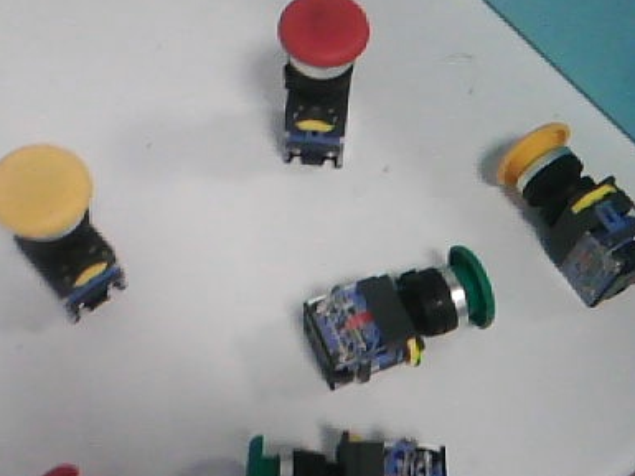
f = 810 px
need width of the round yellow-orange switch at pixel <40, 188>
Around 38 millimeters across.

